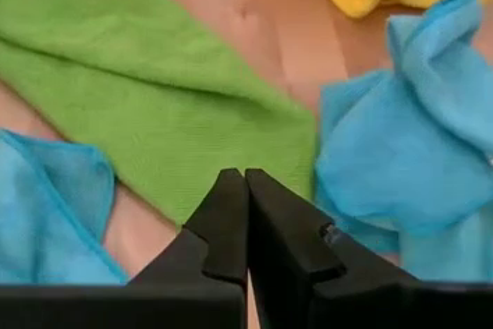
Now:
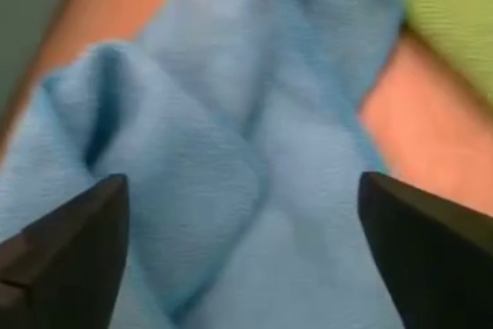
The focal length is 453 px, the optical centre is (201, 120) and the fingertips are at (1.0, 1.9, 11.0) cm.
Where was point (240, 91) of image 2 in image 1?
[24, 248]
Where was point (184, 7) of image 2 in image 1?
out of view
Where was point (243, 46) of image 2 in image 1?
[20, 219]
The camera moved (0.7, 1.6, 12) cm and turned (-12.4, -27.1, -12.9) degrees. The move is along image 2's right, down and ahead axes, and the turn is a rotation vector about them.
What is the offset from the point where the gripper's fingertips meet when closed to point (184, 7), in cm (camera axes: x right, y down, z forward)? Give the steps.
Same point in image 1: out of view, so can't triangulate
Depth by eye ≈ 19.7 cm
Right of the camera = (x − centre x) × depth ÷ focal length = (184 − 201) × 19.7 ÷ 453 = -0.7 cm
Down from the camera = (y − centre y) × depth ÷ focal length = (7 − 120) × 19.7 ÷ 453 = -4.9 cm
From the fingertips = (right, down, depth) − fingertips = (-0.7, -4.9, 19.7) − (1.0, 1.9, 11.0) = (-1.7, -6.8, 8.7) cm
Between the fingers? no
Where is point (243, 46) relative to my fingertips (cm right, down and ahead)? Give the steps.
Same point in image 1: (20, 219)
Lens distortion: small
With the camera's turn undone = (20, 219) rotated by (12.4, 27.1, 12.9) degrees = (238, 99)
Disparity in y = 99 − 46 = 53 px
Pixels from centre = 99 − 120 = -21 px
Depth = (focal length × move down − pixels from centre × move ahead) ÷ disparity = (453 × 1.6 − (-21) × 12) ÷ 53 = (724.8 − (-252)) ÷ 53 = 976.8 ÷ 53 = 18.4 cm
Right of the camera = (x − centre x) × depth ÷ focal length = (243 − 201) × 18.4 ÷ 453 = 1.7 cm
Down from the camera = (y − centre y) × depth ÷ focal length = (46 − 120) × 18.4 ÷ 453 = -3.0 cm
From the fingertips = (right, down, depth) − fingertips = (1.7, -3.0, 18.4) − (1.0, 1.9, 11.0) = (0.7, -4.9, 7.4) cm
Between the fingers? no
